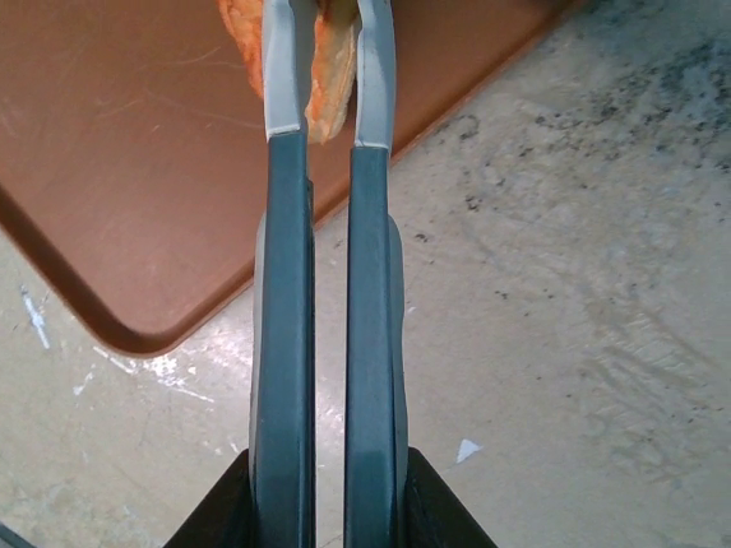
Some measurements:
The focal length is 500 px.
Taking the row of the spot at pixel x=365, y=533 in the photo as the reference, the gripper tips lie above it.
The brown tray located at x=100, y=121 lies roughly 21.3 cm from the fingertips.
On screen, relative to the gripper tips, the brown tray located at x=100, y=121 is higher.
